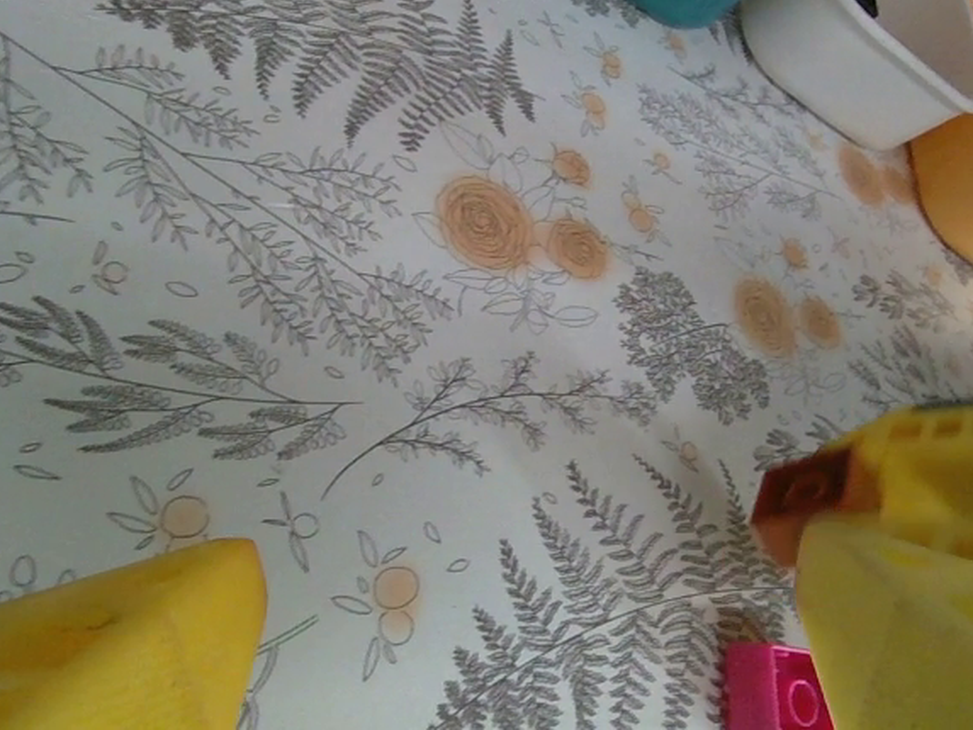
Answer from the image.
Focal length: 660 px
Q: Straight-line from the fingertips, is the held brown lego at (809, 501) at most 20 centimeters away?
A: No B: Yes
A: B
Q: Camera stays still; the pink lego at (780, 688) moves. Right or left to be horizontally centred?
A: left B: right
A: A
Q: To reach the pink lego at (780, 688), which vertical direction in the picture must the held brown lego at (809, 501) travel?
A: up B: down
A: B
